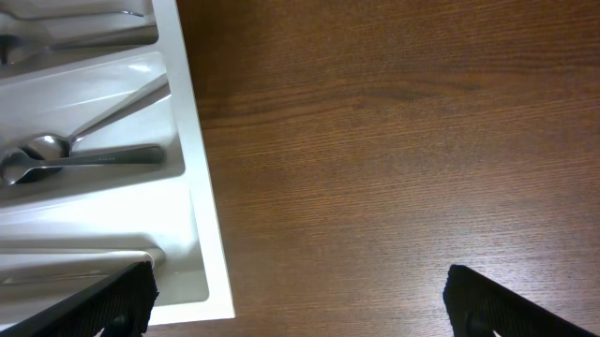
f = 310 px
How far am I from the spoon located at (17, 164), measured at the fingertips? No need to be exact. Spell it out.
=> Thirty-four centimetres
